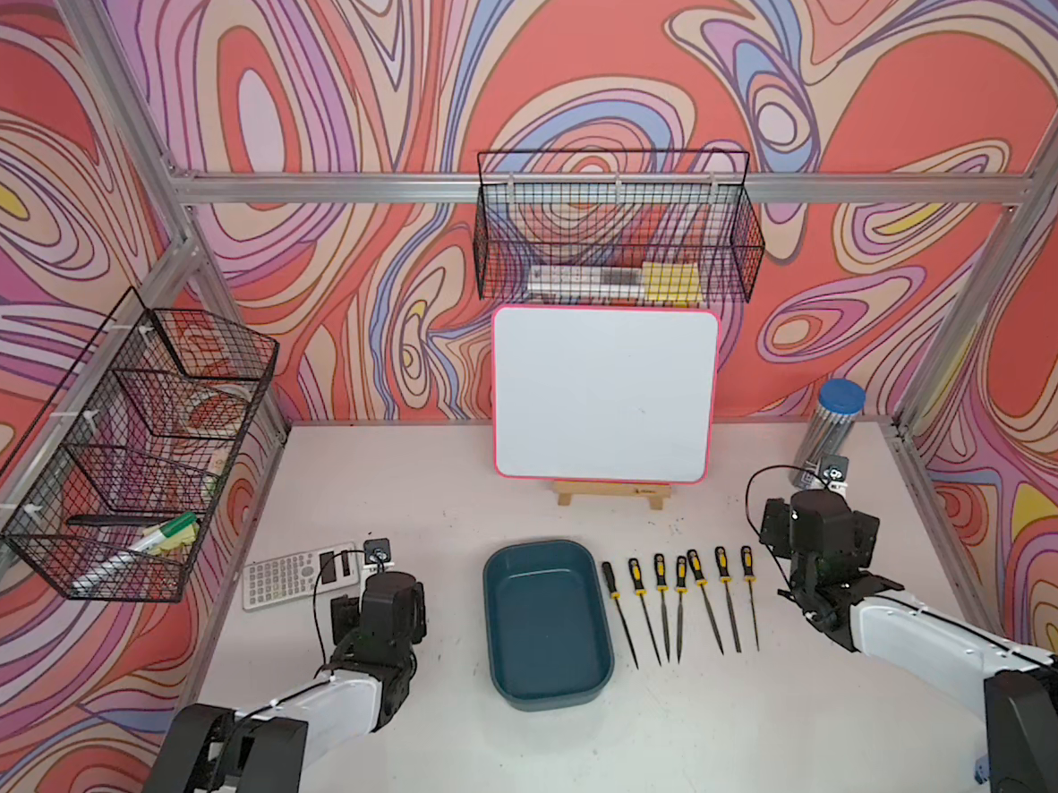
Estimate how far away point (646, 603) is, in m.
0.990
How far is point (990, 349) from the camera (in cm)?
103.6
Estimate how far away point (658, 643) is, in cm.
94.5
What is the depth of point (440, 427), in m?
1.247
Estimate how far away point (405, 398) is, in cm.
122.2
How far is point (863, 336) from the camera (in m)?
1.130
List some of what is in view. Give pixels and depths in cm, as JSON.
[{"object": "aluminium frame back bar", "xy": [998, 190], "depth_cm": 91.2}, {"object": "yellow box in basket", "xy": [664, 284], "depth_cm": 83.4}, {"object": "pink framed whiteboard", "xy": [581, 393], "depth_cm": 102.6}]
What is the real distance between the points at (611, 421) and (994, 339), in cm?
61.1
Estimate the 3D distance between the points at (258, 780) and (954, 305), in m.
1.161
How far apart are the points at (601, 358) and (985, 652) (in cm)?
65.2
